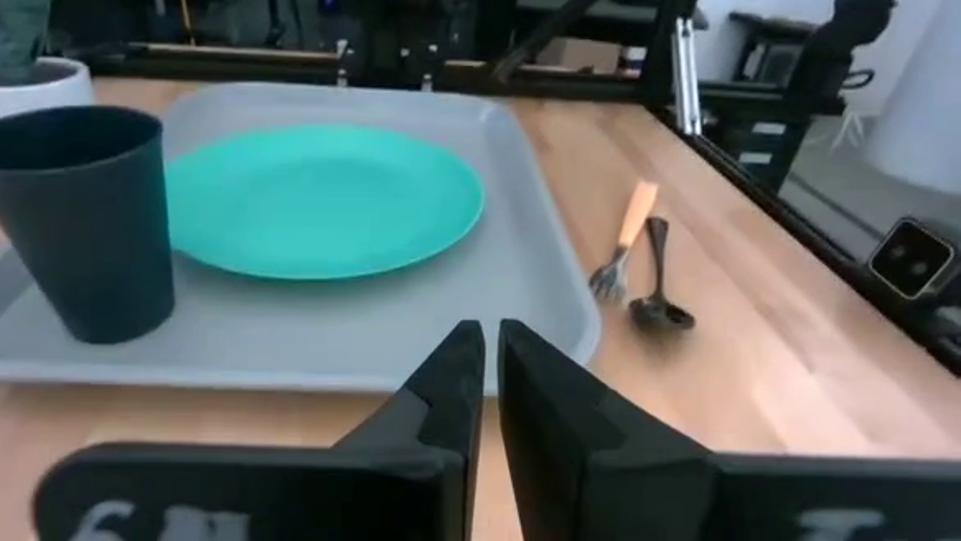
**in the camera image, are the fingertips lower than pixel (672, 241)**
Yes.

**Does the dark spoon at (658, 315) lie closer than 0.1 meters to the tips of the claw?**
No.

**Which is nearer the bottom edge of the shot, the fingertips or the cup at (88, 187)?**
The fingertips.

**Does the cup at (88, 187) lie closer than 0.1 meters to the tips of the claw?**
No.

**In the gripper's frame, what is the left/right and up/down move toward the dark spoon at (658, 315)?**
0.125 meters right, 0.095 meters down.

